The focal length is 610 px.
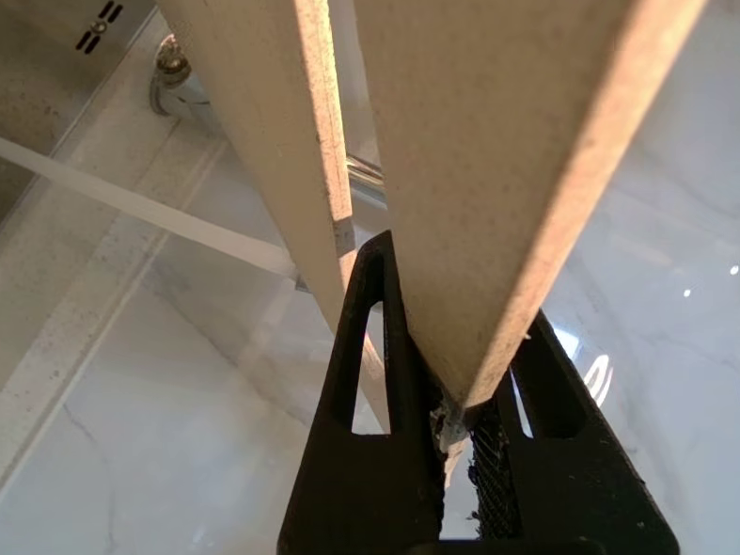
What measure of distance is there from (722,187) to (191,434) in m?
0.493

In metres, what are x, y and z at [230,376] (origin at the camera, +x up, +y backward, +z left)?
(-0.082, -0.502, 0.115)

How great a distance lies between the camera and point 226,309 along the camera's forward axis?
0.517 metres

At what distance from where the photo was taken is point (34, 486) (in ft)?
1.599

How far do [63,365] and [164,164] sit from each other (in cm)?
19.2

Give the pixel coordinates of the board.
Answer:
(513, 118)

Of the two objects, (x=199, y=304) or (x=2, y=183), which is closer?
(x=2, y=183)

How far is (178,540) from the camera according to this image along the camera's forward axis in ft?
1.550

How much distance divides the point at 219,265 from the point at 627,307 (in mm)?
346

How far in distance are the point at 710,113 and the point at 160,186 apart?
1.626 feet

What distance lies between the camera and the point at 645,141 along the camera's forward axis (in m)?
0.533

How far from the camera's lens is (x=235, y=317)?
0.514 m

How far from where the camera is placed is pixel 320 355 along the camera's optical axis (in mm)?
505

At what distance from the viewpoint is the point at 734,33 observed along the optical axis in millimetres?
552

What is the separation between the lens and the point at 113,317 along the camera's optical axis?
20.39 inches

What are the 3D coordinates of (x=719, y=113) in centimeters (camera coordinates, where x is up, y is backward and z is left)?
(14.7, -53.2, -31.2)

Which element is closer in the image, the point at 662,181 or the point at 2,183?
the point at 2,183
